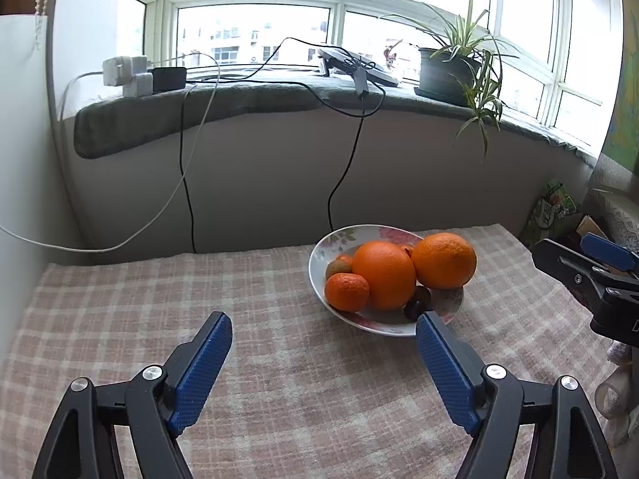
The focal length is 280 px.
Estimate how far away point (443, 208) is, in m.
0.605
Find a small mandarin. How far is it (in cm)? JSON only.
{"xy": [348, 291], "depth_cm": 24.1}
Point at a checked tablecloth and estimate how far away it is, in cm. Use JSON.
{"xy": [284, 393], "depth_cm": 21.4}
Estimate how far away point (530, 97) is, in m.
1.350
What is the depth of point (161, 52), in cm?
77.5
